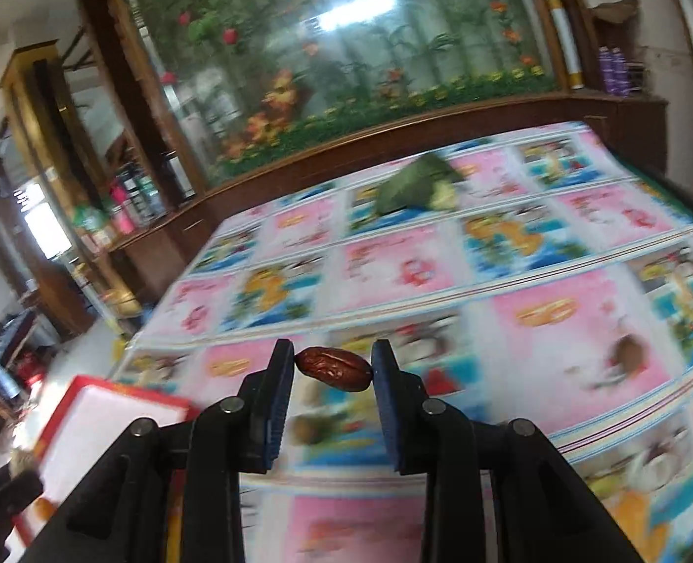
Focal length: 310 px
Depth-wise, the surface at <142, 345> or the surface at <541, 355>: which comes first? It's the surface at <541, 355>.
Depth-wise, the surface at <247, 145> or the surface at <299, 331>: which comes first? It's the surface at <299, 331>.
Depth-wise, the surface at <572, 354> or the surface at <513, 267>: which comes first? It's the surface at <572, 354>.
